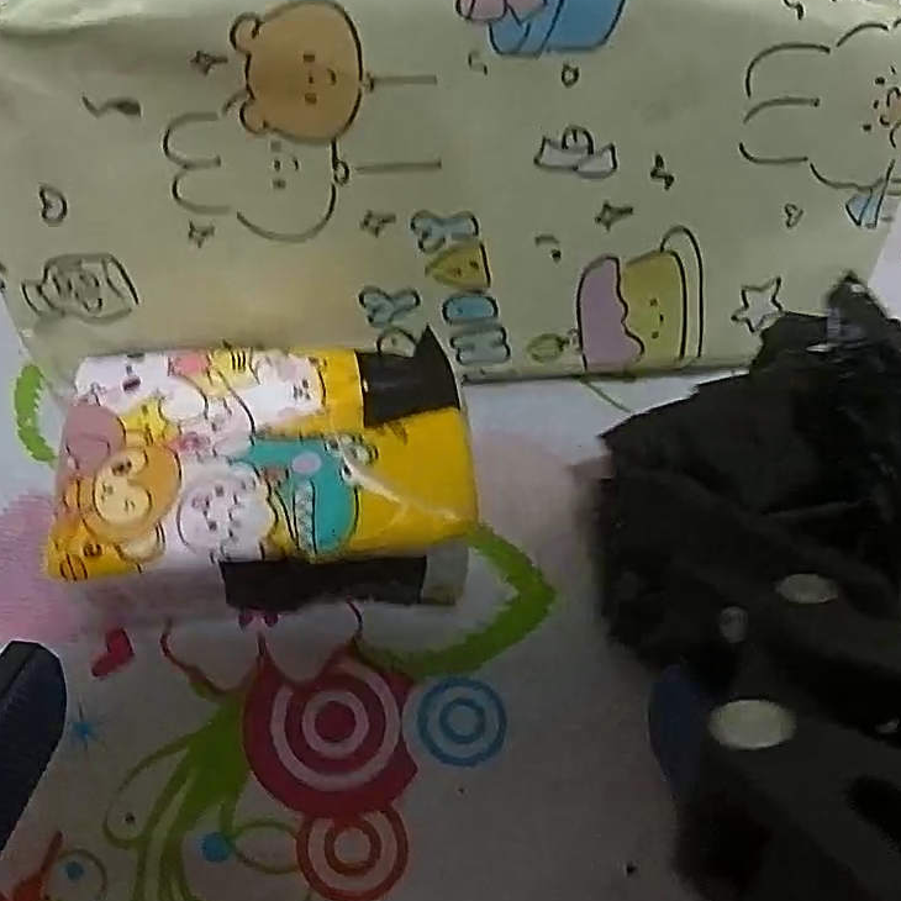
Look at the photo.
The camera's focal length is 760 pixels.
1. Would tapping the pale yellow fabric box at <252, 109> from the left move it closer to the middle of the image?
Yes.
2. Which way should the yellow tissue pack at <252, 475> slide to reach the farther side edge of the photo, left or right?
Right.
